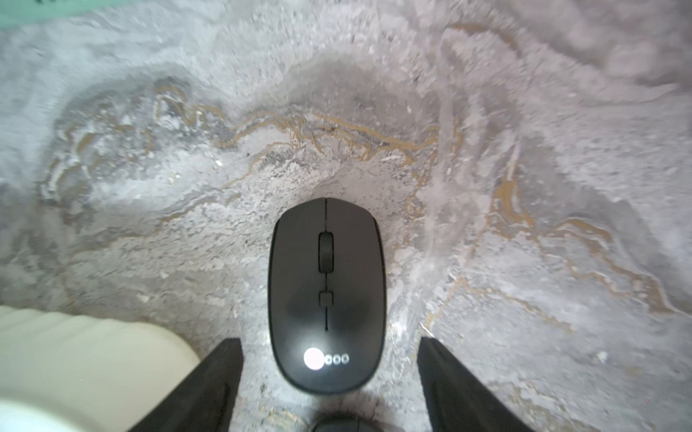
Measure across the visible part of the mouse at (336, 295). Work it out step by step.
True size: about 5.7 cm
Opposite edges: (268, 297), (385, 295)
Size in the image = sqrt((385 - 268)^2 + (297 - 295)^2) = 117 px
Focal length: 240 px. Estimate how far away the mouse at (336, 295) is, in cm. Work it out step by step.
Distance = focal length * true size / size in the image = 240 * 5.7 / 117 = 11.7 cm
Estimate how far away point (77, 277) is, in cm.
14.2
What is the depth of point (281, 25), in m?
0.12
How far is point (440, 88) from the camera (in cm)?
12.5
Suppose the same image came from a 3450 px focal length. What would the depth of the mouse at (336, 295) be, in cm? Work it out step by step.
Distance = focal length * true size / size in the image = 3450 * 5.7 / 117 = 168.1 cm
